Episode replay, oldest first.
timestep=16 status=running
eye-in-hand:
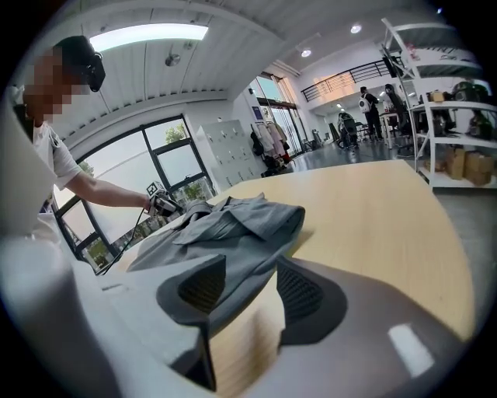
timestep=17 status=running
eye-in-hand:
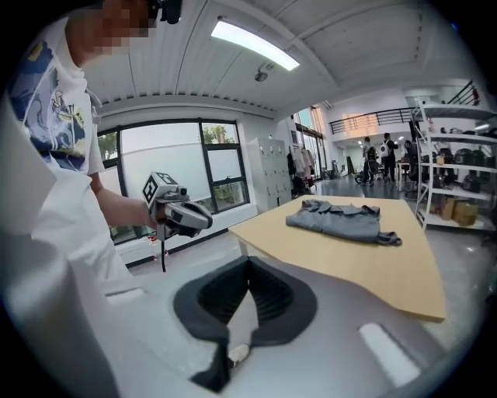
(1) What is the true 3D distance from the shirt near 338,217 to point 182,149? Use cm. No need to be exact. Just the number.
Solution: 271
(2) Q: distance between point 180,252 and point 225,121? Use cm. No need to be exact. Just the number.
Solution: 309
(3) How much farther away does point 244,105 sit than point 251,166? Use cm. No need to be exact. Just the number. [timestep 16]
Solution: 42
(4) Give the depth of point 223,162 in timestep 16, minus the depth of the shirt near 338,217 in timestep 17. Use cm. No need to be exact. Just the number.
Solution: 156
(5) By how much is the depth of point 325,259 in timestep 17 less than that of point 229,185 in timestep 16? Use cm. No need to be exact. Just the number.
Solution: 187
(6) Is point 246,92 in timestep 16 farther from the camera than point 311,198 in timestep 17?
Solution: yes
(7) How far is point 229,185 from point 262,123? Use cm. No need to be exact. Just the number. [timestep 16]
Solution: 215
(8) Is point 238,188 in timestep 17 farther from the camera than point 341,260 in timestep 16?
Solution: yes
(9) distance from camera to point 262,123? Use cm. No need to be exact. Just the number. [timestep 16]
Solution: 297
